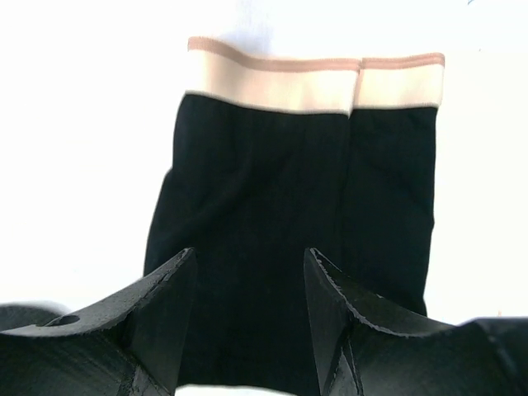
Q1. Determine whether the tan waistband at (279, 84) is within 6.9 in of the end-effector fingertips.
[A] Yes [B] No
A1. [A]

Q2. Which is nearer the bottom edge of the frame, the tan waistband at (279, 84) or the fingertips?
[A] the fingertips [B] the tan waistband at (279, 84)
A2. [A]

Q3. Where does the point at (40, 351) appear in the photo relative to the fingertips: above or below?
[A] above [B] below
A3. [B]

